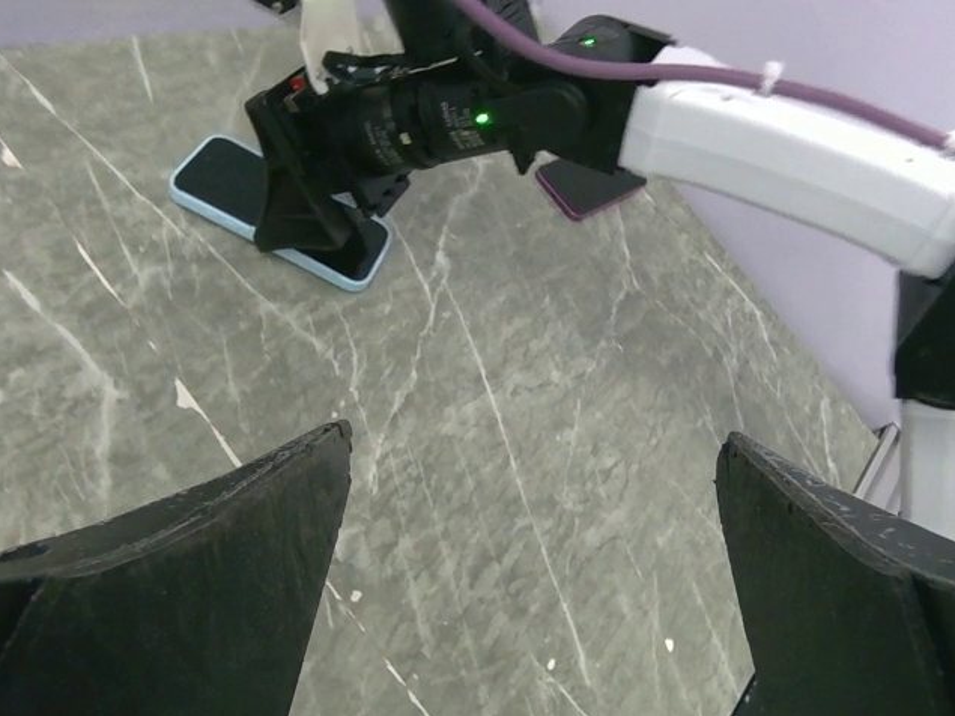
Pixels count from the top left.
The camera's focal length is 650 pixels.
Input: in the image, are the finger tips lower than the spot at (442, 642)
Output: No
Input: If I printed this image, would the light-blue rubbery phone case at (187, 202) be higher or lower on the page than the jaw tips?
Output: Higher
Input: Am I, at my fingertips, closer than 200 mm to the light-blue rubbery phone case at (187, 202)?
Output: No
